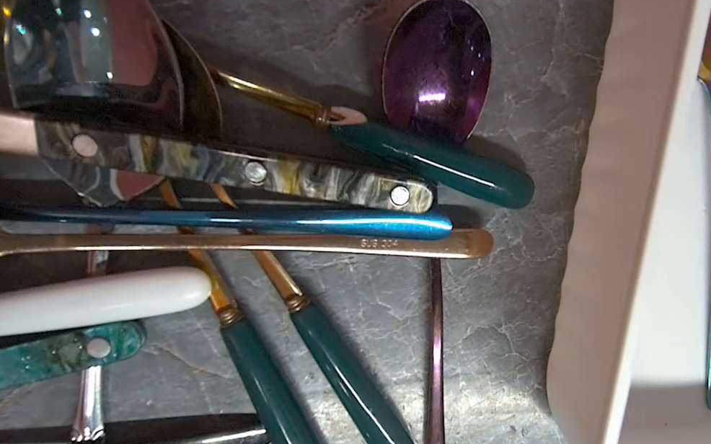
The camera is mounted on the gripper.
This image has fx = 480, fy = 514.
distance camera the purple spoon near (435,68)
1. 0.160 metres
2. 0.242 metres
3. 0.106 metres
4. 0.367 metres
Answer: 1
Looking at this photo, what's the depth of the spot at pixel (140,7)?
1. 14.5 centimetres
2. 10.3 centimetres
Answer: 1
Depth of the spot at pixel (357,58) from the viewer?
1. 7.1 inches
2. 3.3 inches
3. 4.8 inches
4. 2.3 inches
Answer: 1
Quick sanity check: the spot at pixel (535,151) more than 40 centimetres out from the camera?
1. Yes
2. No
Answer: 2
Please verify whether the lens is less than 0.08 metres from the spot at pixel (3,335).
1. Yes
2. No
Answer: 2
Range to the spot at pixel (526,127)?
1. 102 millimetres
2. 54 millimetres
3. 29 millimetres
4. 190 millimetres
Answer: 4
